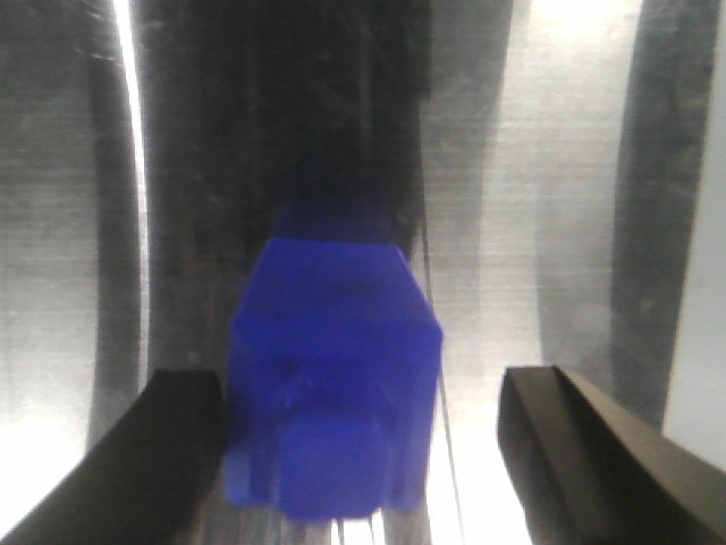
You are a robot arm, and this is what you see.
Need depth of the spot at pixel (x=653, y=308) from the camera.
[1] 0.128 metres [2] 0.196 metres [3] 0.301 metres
[2]
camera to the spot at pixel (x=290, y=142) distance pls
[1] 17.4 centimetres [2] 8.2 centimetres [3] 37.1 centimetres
[1]
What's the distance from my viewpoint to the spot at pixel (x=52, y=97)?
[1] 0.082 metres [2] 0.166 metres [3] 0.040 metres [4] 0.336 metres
[2]
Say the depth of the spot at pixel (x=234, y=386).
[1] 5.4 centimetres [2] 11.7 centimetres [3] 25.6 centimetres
[2]
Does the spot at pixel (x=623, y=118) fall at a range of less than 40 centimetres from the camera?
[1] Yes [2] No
[1]
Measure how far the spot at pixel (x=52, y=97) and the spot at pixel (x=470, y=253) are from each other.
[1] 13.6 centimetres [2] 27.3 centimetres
[1]
